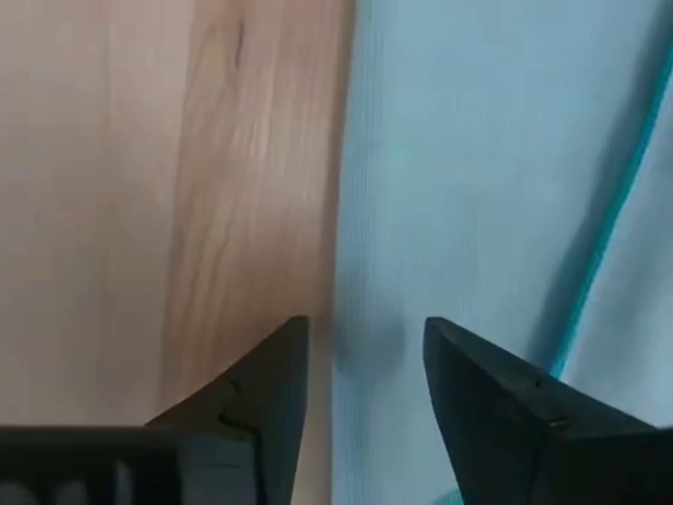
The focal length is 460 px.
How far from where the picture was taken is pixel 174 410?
0.06 meters

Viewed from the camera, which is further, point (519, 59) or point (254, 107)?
point (519, 59)

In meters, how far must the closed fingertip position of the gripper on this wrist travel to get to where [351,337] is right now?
0.006

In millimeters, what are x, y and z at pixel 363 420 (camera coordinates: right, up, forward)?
(7, -44, 119)

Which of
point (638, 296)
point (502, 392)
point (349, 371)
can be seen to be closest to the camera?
point (502, 392)

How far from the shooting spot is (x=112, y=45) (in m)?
0.08

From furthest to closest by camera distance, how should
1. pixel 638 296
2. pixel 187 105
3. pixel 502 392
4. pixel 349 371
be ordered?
pixel 638 296
pixel 349 371
pixel 187 105
pixel 502 392

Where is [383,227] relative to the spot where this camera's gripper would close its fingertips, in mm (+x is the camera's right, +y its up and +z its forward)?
(4, 25, 4)

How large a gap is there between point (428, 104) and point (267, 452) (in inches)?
3.48

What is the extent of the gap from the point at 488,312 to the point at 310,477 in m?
0.07

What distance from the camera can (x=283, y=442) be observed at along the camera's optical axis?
7.4 cm

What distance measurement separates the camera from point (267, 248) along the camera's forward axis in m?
0.10

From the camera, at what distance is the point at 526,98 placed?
125mm

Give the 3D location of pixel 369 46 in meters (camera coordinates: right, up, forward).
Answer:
(0.008, 0.047, 0.105)

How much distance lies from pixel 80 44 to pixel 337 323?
3.11 inches

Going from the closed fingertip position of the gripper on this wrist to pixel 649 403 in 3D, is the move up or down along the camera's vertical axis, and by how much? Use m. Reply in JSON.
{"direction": "down", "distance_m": 0.027}

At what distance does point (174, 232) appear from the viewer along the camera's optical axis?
9.4cm

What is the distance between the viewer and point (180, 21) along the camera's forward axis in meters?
0.09

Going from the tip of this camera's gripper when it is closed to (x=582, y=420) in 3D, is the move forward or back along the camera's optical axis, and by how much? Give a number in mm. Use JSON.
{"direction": "back", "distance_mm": 49}

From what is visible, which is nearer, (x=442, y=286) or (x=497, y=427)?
(x=497, y=427)

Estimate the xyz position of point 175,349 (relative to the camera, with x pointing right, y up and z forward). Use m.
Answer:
(-0.035, -0.021, 0.097)

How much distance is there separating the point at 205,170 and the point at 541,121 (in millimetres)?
93

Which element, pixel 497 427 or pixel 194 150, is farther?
pixel 194 150

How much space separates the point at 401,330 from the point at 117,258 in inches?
2.77

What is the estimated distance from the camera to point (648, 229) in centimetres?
13.8

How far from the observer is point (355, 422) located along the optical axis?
0.386 ft

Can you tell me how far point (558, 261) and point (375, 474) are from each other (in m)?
0.08
